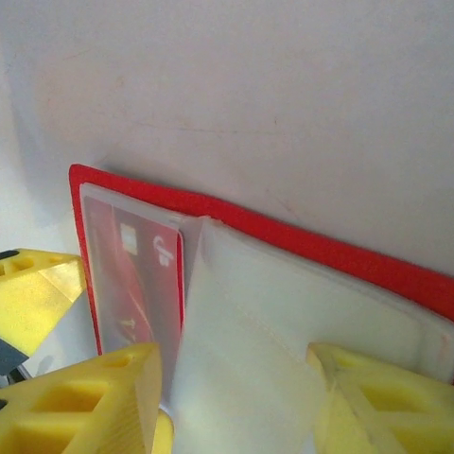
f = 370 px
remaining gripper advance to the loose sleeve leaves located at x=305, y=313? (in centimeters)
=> 0.6 cm
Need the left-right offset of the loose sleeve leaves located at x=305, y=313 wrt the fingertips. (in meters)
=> Right 0.018 m
